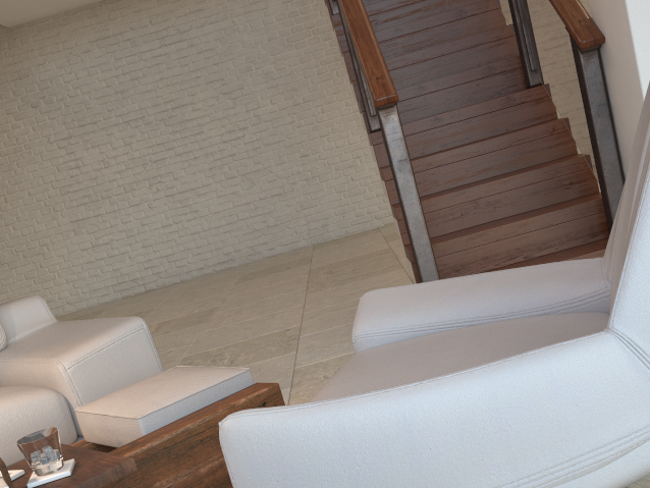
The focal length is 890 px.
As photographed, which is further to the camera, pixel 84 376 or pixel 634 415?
pixel 84 376

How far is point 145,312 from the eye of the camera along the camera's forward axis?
774cm

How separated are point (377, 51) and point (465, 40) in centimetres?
140

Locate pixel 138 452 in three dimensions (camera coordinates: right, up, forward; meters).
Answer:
(-0.44, -0.49, 2.04)

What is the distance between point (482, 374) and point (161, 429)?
1.08 meters

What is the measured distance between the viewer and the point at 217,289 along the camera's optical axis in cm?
789

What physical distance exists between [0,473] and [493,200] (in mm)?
2980

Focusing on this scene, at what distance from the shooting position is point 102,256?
9504 millimetres

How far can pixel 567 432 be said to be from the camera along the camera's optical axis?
132 centimetres

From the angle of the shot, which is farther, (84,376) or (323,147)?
(323,147)

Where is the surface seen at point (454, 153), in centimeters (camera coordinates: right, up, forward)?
(67, 46, 466)

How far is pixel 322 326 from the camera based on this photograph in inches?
191

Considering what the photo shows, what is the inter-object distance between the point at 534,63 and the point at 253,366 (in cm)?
221

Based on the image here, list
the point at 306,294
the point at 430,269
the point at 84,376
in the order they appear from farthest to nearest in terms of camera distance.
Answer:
the point at 306,294 > the point at 430,269 > the point at 84,376

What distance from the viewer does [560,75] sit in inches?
174

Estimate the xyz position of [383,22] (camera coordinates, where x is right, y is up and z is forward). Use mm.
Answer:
(372, 1372, 5821)

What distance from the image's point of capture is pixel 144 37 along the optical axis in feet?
30.5

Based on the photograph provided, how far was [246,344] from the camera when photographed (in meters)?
4.94

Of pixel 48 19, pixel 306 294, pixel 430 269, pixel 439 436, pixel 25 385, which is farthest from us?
pixel 48 19

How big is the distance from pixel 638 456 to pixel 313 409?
1.67 feet

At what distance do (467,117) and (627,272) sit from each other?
3.61 meters

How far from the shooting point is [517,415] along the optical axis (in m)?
1.32
